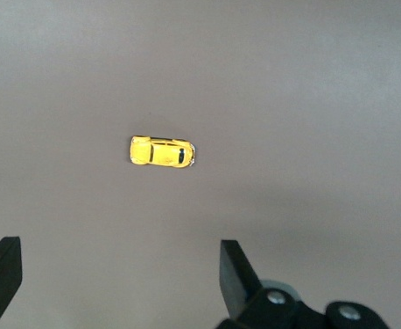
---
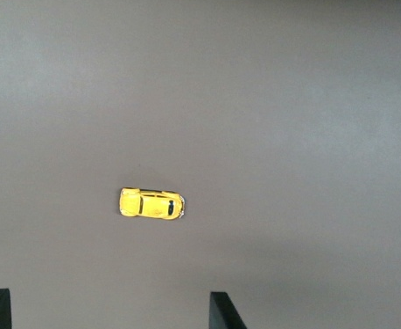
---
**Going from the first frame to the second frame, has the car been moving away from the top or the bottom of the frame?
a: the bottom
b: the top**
b: the top

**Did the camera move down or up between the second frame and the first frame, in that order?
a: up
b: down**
b: down

